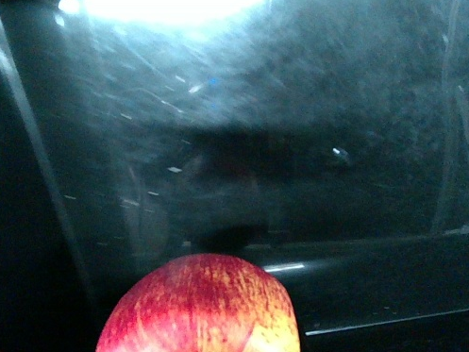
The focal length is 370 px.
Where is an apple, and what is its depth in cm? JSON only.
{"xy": [198, 336], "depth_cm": 9.0}
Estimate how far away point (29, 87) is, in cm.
17.2
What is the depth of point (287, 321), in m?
0.105
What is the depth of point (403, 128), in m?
0.182
